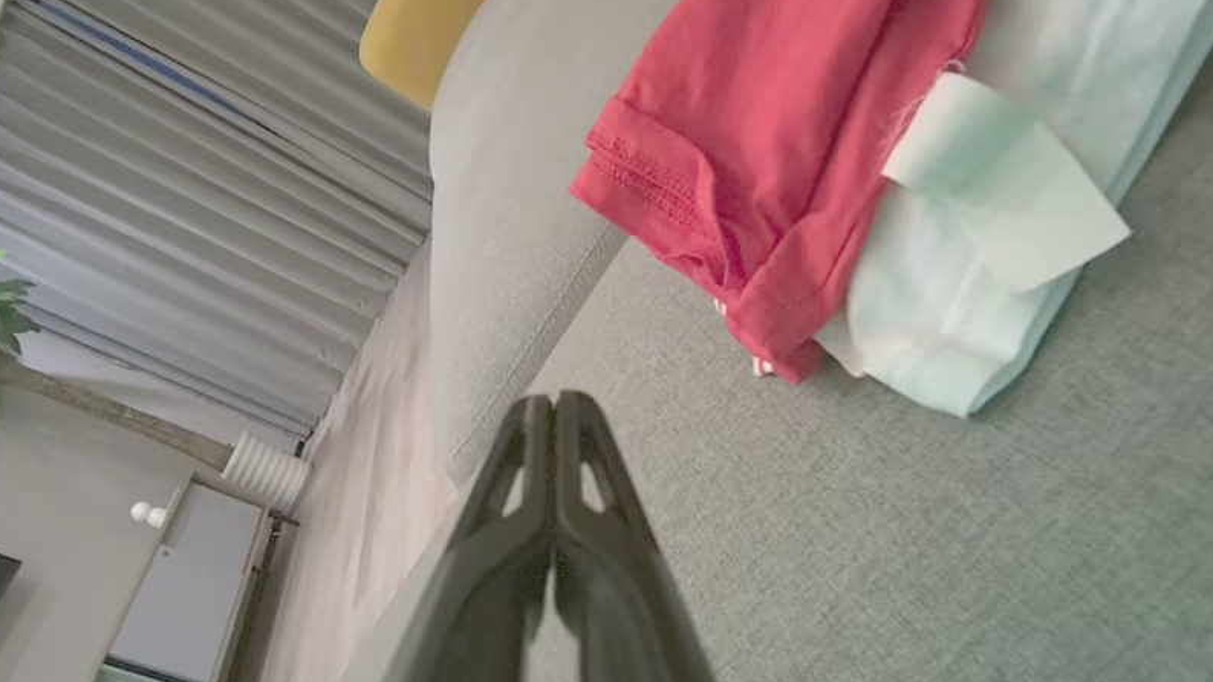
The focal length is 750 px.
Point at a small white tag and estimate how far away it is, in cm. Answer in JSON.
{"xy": [976, 156], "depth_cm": 16.4}
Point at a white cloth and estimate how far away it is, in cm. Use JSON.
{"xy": [1112, 3], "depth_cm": 15.2}
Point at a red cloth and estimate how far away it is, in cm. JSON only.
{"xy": [745, 133], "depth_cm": 22.0}
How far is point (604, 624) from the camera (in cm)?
6.9
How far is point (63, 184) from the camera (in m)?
3.503
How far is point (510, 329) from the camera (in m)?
0.629
